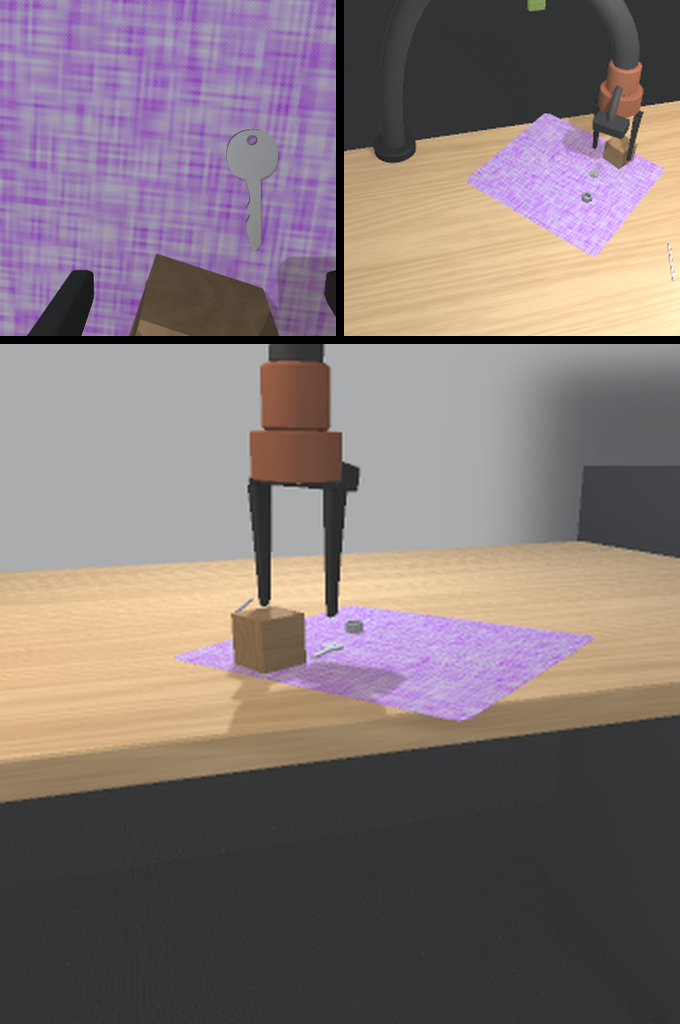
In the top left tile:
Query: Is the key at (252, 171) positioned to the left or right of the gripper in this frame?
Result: right
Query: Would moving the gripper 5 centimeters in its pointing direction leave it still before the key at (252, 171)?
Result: No.
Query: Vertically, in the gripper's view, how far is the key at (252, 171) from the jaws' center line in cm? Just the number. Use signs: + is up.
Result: 2.6
